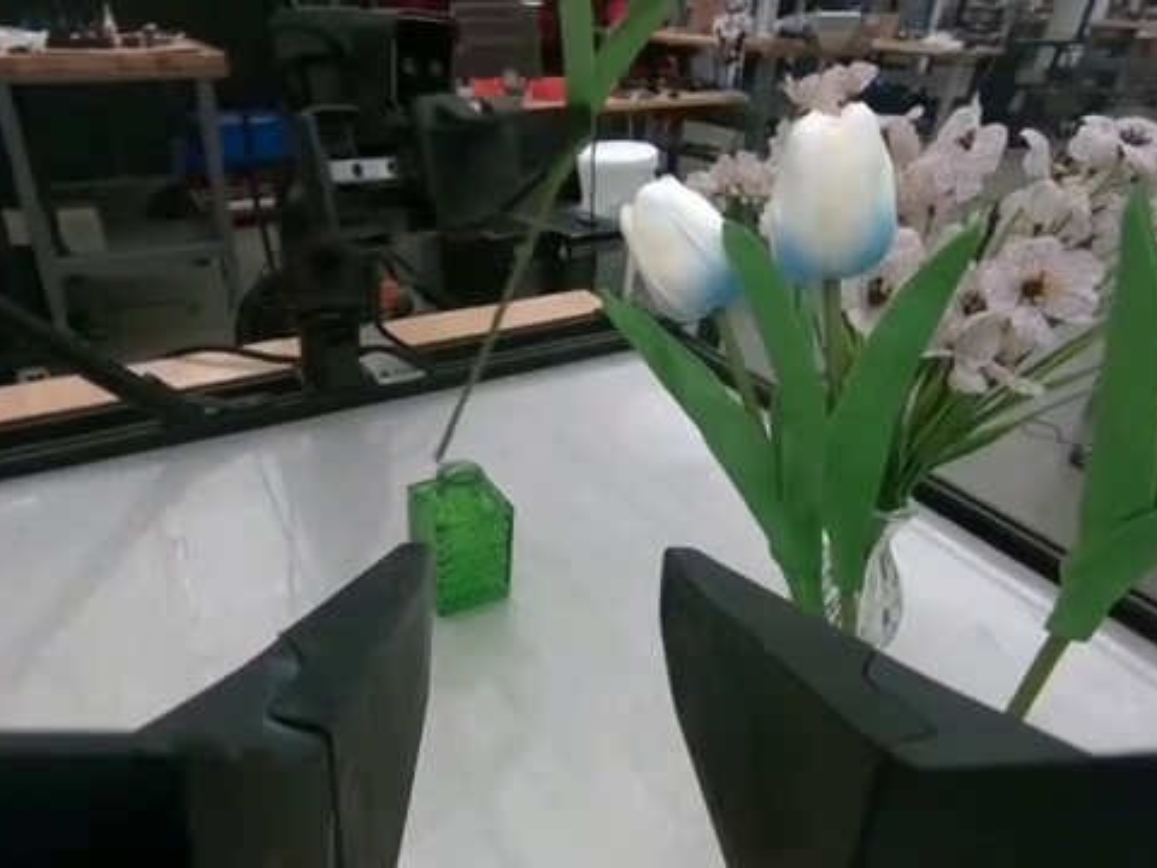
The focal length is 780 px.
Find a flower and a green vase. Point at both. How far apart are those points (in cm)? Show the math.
Flower: at (837, 191), depth ~ 20.4 cm
Green vase: at (461, 509), depth ~ 47.2 cm
Difference across the image ~ 15.1 cm
Depth difference = 47.2 - 20.4 = 26.8 cm
Straight-line distance = sqrt(difference across the image**2 + depth difference**2) = sqrt(15.1**2 + 26.8**2) = 30.8 cm
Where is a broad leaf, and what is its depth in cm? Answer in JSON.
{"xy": [864, 423], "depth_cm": 21.7}
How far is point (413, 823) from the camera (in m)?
0.373
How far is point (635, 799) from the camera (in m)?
0.386
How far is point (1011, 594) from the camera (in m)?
0.522
